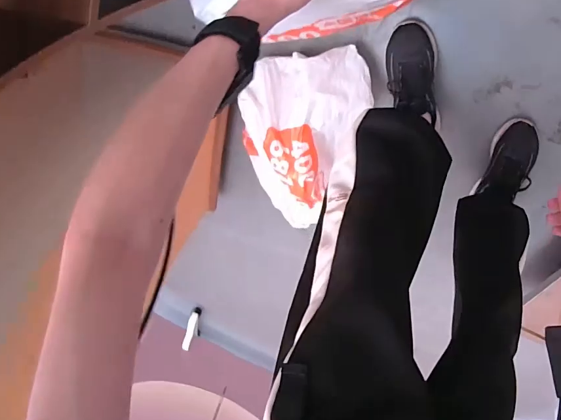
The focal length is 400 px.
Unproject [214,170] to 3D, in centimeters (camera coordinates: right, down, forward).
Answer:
(-18.4, -10.7, 109.0)

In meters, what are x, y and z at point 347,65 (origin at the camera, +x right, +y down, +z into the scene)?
(0.111, -0.281, 0.741)

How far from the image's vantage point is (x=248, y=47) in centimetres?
32.8

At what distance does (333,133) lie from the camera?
81.8 centimetres

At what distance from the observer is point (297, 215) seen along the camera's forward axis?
102.1 centimetres

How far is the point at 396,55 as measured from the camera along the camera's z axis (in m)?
0.70

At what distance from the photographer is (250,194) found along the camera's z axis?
1232 millimetres

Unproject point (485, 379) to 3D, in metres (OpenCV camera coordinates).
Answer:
(0.236, 0.203, 0.403)

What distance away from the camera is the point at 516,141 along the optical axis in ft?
2.32

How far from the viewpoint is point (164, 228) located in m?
0.28

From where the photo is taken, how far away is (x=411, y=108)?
68.5 centimetres

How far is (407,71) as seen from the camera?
69.3 centimetres
